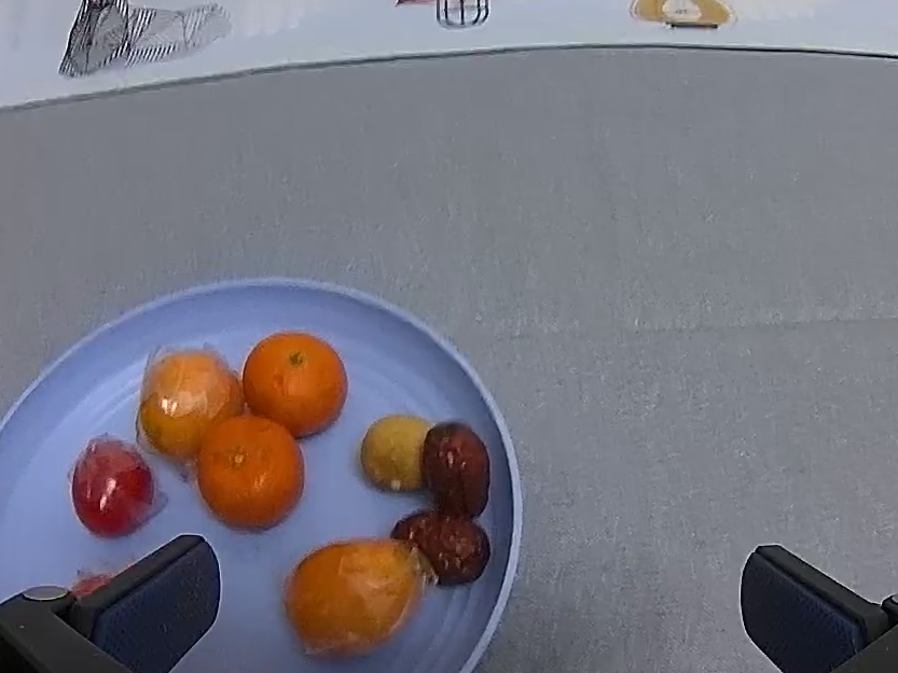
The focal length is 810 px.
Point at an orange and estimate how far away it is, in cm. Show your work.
Pixel: (293, 378)
Endpoints: (250, 355), (343, 406)
Size in the image = √((343 − 250)² + (406 − 355)²) = 106 px
True size ≈ 3.7 cm
Depth = focal length × true size ÷ size in the image = 810 × 3.7 ÷ 106 = 28.3 cm
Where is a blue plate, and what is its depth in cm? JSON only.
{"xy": [17, 533], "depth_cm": 26.0}
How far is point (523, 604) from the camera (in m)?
0.250
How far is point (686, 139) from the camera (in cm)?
38.8
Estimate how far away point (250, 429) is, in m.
0.258
